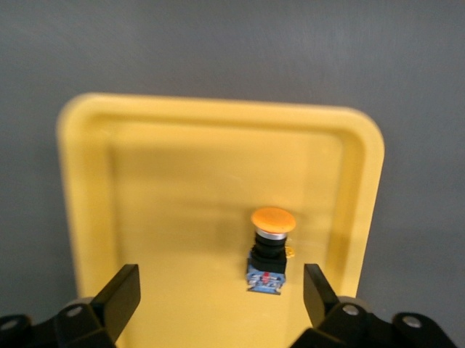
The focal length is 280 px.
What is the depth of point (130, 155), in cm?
26.5
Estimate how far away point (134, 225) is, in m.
0.286
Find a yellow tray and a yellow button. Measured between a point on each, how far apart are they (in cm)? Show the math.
Yellow tray: at (167, 175), depth ~ 26.8 cm
Yellow button: at (270, 219), depth ~ 24.6 cm
Gap across the image ~ 10.3 cm
Depth gap = 26.8 - 24.6 = 2.2 cm
Total distance = sqrt(gap across the image**2 + depth gap**2) = sqrt(10.3**2 + 2.2**2) = 10.5 cm
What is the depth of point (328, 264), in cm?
27.8
